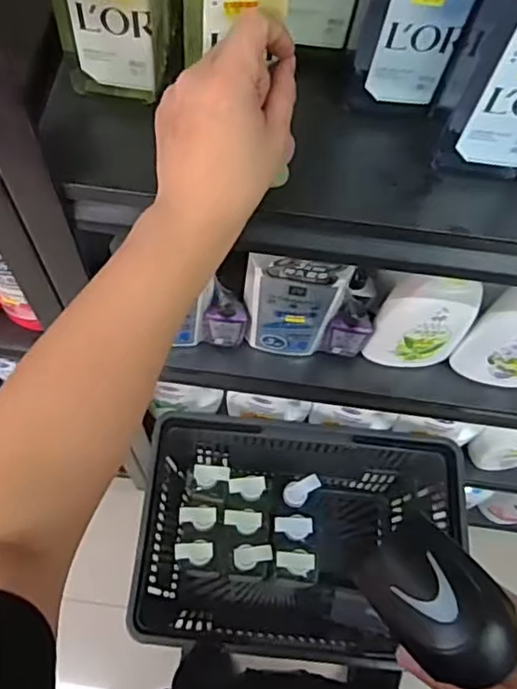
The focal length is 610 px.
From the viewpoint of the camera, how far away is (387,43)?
42.6 centimetres

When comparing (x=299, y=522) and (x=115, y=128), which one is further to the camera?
(x=299, y=522)

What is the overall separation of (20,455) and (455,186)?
364 millimetres

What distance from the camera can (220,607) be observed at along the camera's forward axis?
3.518 feet

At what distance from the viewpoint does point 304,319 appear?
692 millimetres

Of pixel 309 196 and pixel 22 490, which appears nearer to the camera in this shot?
pixel 22 490

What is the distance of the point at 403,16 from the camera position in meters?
0.41

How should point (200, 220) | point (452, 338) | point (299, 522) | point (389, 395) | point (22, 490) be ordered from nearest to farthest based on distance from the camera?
point (22, 490), point (200, 220), point (452, 338), point (389, 395), point (299, 522)

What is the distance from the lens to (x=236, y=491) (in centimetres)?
97.3

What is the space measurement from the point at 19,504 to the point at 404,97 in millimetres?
392

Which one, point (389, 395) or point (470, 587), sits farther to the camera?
point (389, 395)

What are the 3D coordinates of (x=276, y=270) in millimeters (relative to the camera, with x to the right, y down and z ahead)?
(17, -74, 604)

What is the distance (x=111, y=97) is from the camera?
1.583 ft

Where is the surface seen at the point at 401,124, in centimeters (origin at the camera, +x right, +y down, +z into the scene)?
(11.5, -17.8, 49.3)

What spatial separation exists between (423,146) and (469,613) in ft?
1.12

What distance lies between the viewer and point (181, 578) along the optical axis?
1109 millimetres

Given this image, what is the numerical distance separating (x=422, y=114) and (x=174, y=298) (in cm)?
26.2

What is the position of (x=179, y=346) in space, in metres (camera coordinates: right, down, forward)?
(-0.100, 0.002, 0.762)

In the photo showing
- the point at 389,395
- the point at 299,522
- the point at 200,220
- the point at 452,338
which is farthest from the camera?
the point at 299,522

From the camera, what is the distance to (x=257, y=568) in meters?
0.95

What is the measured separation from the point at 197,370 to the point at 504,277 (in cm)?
40.8

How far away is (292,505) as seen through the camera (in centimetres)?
96.8

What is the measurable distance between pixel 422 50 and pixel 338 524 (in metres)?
0.92
